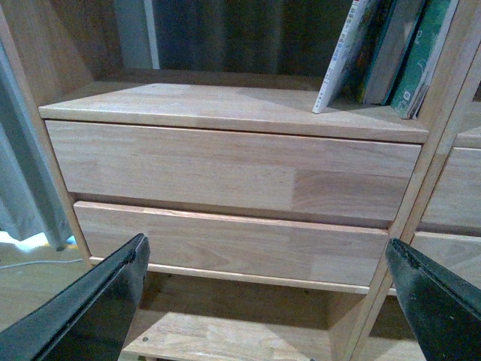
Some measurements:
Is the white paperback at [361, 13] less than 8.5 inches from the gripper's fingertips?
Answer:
no
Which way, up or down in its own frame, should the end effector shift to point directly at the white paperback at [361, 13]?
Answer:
up
